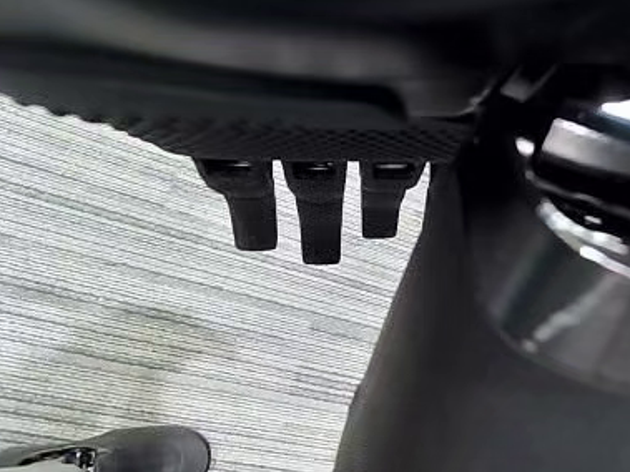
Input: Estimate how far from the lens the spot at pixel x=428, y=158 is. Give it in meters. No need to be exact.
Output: About 0.08 meters from the camera.
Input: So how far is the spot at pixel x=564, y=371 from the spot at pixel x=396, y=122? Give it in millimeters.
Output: I get 40 millimeters.
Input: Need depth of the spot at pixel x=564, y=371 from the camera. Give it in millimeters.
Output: Looks like 63 millimeters.
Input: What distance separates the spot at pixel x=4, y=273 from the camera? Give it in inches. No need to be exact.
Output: Estimated at 22 inches.
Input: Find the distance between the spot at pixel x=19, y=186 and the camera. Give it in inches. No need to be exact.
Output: Maybe 23 inches.
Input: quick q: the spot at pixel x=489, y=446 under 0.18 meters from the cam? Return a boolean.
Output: true
